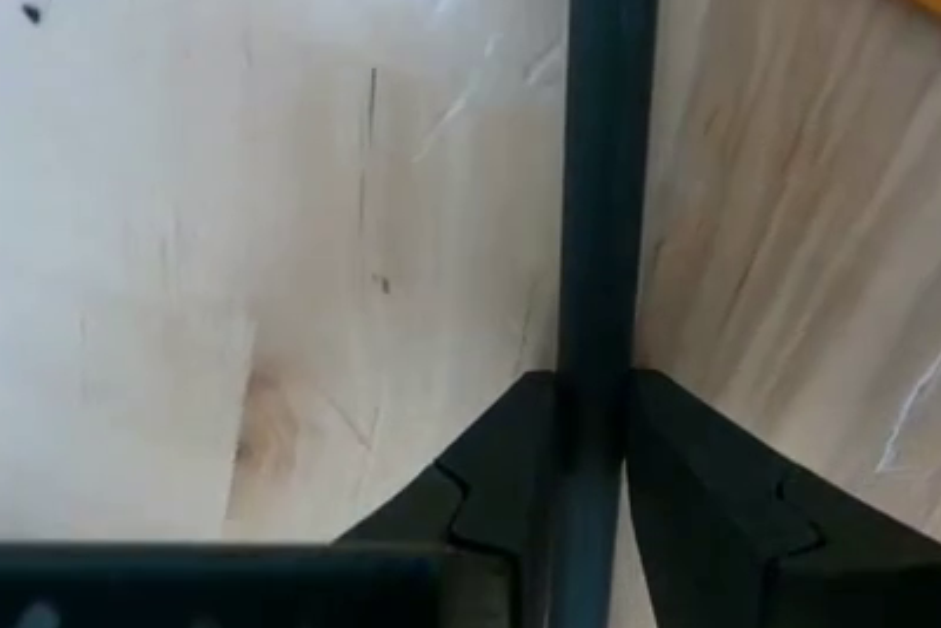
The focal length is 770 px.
Aiming the end effector at the dark pen @ (603, 196) requires, in the camera image, a move up.
